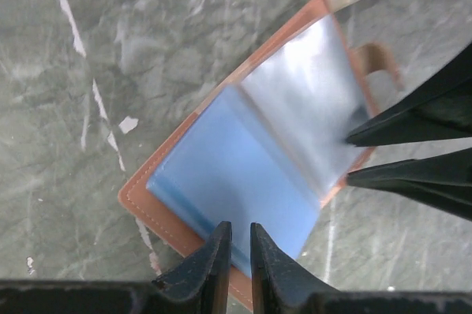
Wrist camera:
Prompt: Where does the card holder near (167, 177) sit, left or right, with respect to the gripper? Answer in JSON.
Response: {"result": "left"}

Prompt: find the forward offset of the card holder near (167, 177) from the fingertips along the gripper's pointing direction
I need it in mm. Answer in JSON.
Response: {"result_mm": 15}

